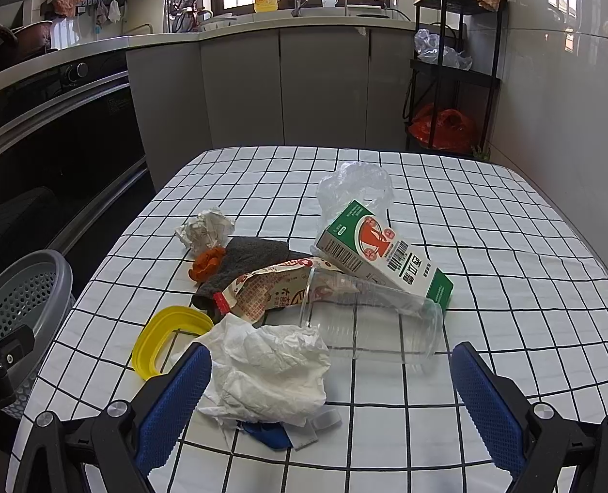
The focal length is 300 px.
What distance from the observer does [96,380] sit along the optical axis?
0.654 feet

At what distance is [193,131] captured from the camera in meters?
1.122

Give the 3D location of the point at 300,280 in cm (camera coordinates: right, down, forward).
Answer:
(-0.3, 2.6, 22.9)

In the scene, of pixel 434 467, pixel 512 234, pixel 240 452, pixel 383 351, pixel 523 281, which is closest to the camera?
pixel 434 467

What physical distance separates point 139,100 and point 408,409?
3.297 feet

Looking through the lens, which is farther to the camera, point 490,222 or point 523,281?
point 490,222

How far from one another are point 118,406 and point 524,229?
461 mm

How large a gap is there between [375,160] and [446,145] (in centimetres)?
46.8

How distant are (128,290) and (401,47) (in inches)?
47.17

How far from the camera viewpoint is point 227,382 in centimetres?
16.4

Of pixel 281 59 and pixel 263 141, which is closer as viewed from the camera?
pixel 281 59

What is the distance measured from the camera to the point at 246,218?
38.0 cm

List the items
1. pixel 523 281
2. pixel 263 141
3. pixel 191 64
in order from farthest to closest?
pixel 263 141
pixel 191 64
pixel 523 281

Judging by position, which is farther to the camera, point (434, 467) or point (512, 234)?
point (512, 234)

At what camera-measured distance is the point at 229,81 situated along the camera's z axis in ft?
3.676

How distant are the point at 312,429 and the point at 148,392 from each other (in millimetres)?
125

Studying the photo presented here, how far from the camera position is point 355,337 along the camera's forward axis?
0.747ft

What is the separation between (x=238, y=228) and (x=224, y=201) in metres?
0.084

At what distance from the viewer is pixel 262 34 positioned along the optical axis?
977mm

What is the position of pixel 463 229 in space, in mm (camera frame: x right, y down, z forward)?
(202, -25, 340)

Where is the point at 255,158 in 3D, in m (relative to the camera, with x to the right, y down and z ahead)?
(-0.093, -0.164, 0.537)

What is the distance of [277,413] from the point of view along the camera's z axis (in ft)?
0.491

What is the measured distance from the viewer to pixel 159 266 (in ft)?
1.037
